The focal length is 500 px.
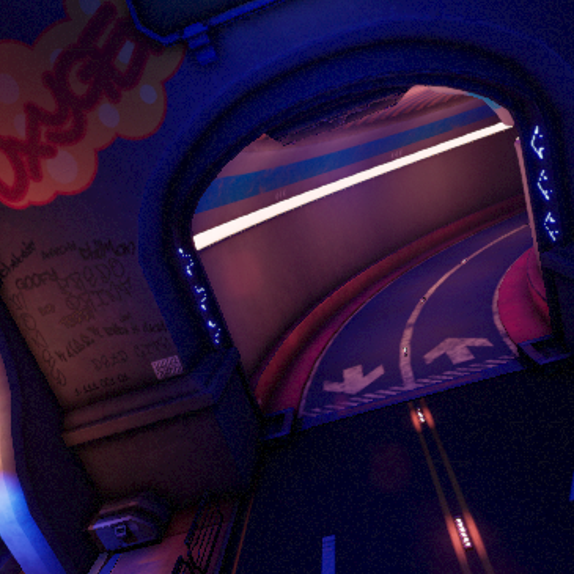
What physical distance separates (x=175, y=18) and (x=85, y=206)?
5.51 meters

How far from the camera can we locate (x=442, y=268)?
1528 inches

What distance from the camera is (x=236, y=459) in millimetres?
16313

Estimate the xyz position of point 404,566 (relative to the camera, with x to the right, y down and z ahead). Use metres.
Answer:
(2.84, 6.72, 11.04)

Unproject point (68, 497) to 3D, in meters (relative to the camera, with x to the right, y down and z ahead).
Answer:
(-6.88, 6.71, 15.39)

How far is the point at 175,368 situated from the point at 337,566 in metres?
7.87

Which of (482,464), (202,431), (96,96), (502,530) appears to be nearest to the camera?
(502,530)

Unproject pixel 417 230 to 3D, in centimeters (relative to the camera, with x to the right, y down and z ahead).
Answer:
(1205, -484, 4687)

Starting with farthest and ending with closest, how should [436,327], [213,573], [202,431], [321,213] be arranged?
[321,213]
[436,327]
[202,431]
[213,573]

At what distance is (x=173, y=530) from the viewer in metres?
15.6

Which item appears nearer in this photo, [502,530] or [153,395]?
[502,530]

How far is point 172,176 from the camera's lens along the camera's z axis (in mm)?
16965

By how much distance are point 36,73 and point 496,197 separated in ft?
152

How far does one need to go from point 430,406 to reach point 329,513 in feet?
20.8

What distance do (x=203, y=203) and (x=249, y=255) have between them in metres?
6.17

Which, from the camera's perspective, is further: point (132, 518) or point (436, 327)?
point (436, 327)

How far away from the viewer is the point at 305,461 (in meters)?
17.4

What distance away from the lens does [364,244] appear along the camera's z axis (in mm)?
41884

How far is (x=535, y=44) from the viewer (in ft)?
45.4

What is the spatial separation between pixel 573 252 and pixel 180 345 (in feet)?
42.7

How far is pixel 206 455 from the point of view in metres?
16.2

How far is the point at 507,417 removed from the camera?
1581cm

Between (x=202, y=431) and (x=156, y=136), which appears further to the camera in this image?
(x=202, y=431)
